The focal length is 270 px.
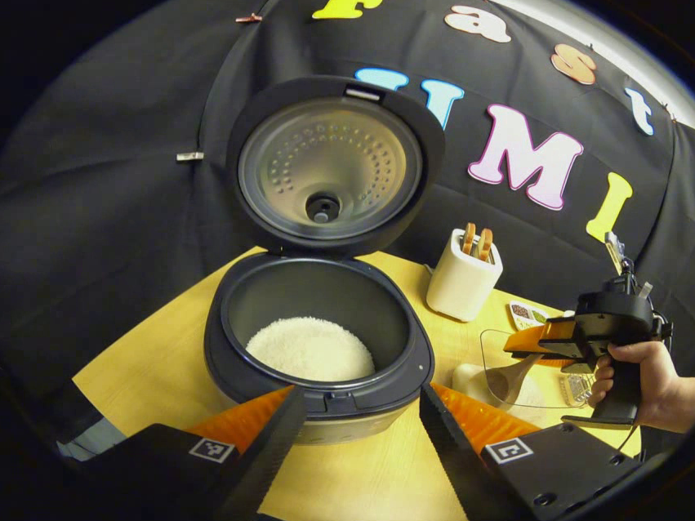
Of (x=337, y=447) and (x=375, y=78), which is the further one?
(x=375, y=78)

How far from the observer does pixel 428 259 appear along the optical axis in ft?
2.69

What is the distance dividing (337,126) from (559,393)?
64.2 cm

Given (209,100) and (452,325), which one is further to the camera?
(209,100)

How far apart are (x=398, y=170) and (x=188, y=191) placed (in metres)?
0.83

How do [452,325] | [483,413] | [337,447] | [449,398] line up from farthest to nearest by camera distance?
[452,325], [337,447], [449,398], [483,413]

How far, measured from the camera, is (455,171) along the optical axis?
696 mm

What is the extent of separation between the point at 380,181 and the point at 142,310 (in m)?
0.92

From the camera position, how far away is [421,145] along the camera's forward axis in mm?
243

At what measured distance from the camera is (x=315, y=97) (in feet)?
0.62

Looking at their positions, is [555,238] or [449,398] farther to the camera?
[555,238]

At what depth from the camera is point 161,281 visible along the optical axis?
2.515 feet

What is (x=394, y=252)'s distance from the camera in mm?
833

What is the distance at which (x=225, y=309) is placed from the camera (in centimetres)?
22.6

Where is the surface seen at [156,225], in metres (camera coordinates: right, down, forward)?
(-0.637, -0.138, 0.691)

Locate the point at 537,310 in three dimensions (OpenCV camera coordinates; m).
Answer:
(0.576, 0.168, 0.625)

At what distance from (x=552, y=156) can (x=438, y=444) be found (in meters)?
0.93

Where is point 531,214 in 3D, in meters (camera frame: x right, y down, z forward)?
(0.594, -0.179, 0.686)

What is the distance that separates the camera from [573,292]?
73.7cm

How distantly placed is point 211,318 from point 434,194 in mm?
709

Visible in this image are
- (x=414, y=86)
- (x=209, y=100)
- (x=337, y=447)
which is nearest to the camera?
(x=337, y=447)

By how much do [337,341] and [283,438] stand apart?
0.26 metres

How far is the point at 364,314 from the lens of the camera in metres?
0.35
